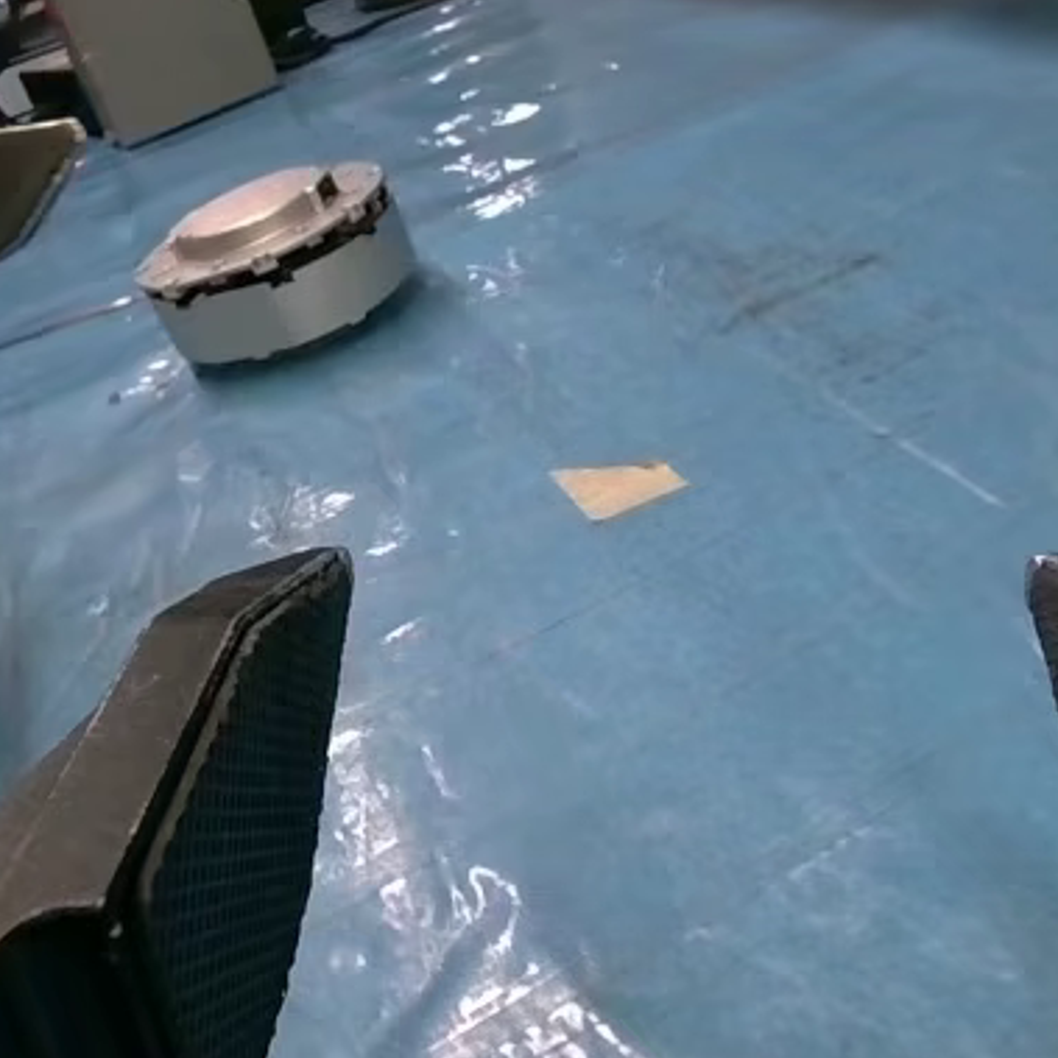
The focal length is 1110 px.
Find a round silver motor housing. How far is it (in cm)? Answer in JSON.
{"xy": [288, 258], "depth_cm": 34.0}
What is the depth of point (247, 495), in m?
0.311
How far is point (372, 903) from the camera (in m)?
0.186
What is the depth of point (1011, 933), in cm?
15.2
